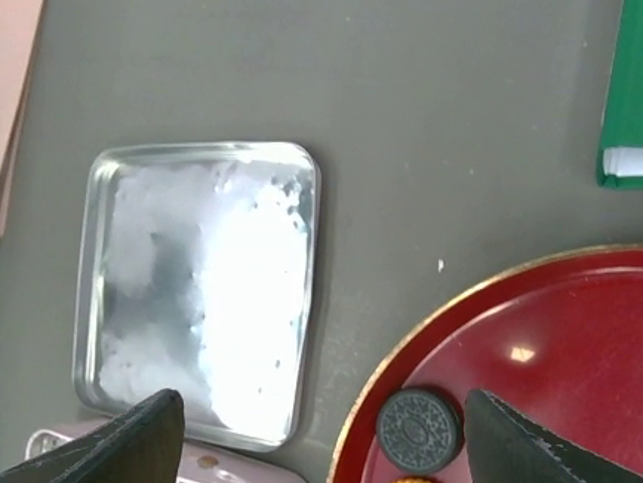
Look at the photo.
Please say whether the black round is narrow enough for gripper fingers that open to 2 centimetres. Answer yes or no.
no

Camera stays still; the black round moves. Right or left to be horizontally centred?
left

